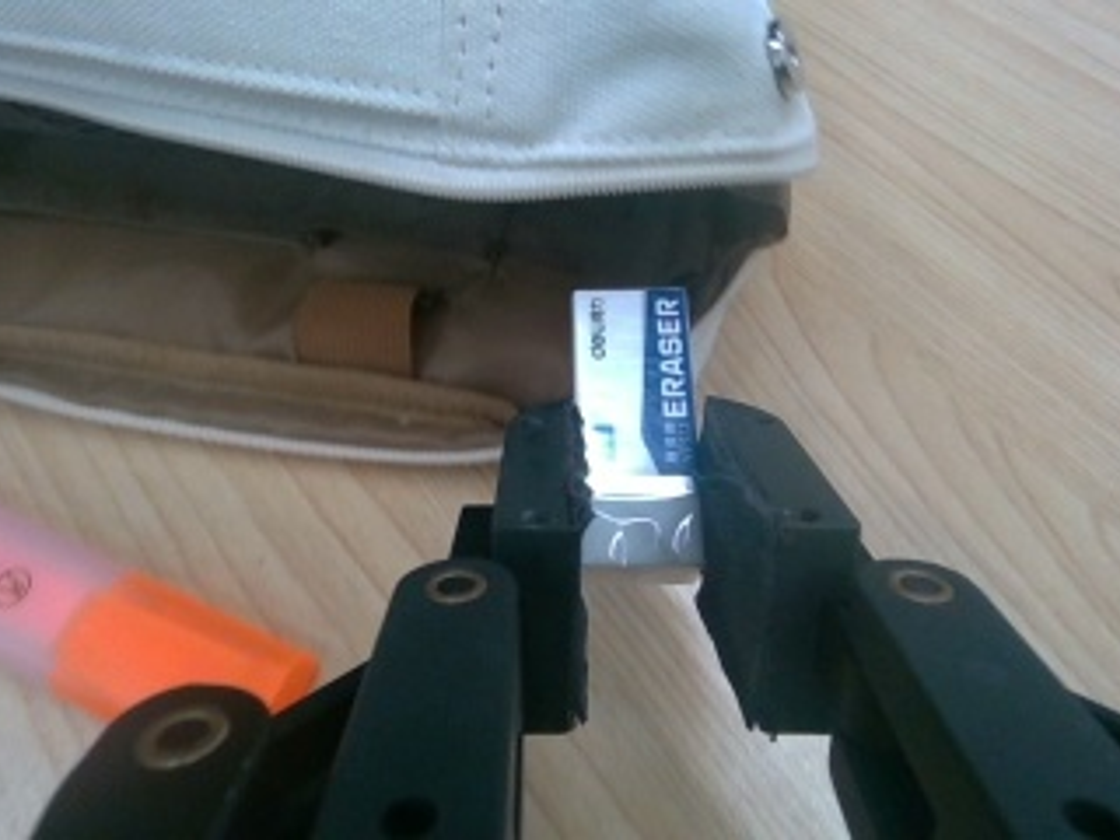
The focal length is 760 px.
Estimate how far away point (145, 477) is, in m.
0.163
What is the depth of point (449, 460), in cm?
15.0
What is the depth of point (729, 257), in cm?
15.2
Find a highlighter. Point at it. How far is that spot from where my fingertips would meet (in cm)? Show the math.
Where the fingertips would meet: at (632, 463), depth: about 11.2 cm
Highlighter: at (82, 621), depth: about 13.5 cm
Forward = object depth - fingertip depth = 13.5 - 11.2 = 2.3 cm
Right of the fingertips: about -9.7 cm
Down from the fingertips: about 3.0 cm
Straight-line distance = sqrt(forward^2 + right^2 + down^2) = sqrt(2.3^2 + (-9.7)^2 + 3.0^2) = 10.4 cm
